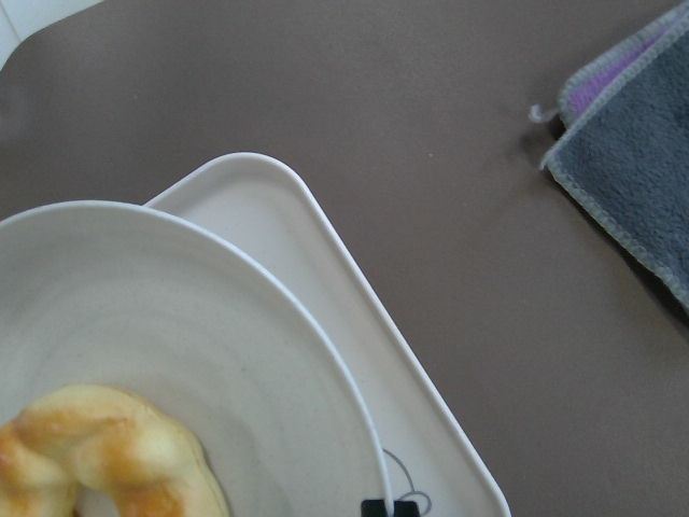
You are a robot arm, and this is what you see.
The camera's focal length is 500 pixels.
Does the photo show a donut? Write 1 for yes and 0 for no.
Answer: 1
